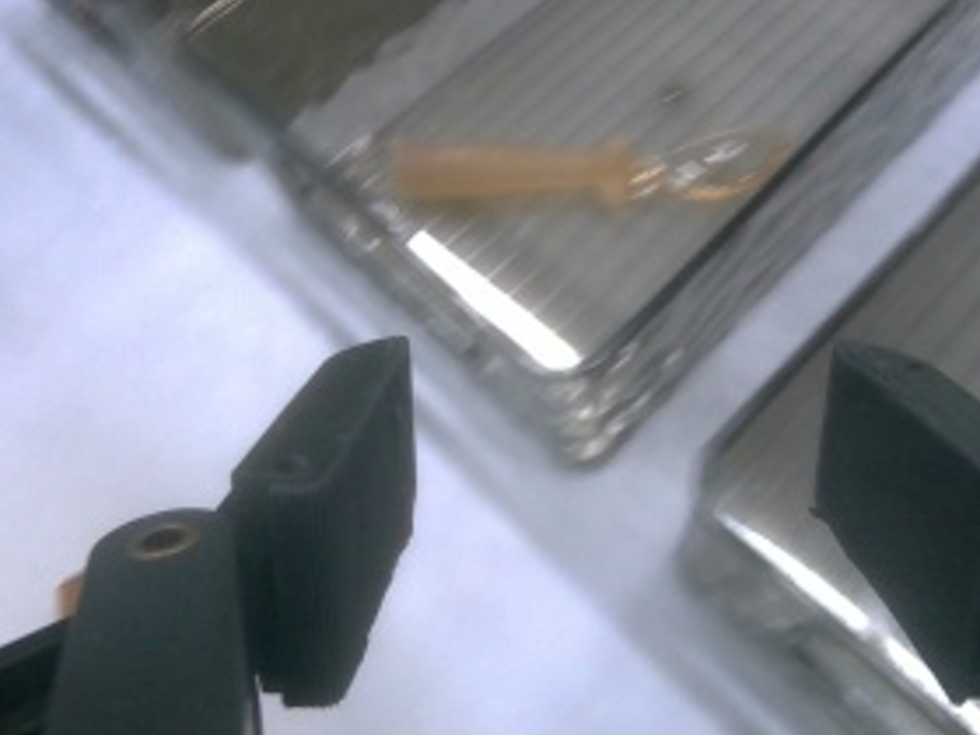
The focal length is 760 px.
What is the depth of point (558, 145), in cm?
27.6
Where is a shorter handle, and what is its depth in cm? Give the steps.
Position in the image: (432, 173)
Endpoints: (393, 173), (635, 173)
Apparent span = 635 − 393 = 242 px
Actual span ≈ 8.3 cm
Depth = focal length × actual span ÷ apparent span = 760 × 8.3 ÷ 242 = 26.1 cm
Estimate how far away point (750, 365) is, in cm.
23.4
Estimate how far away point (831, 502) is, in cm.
9.5
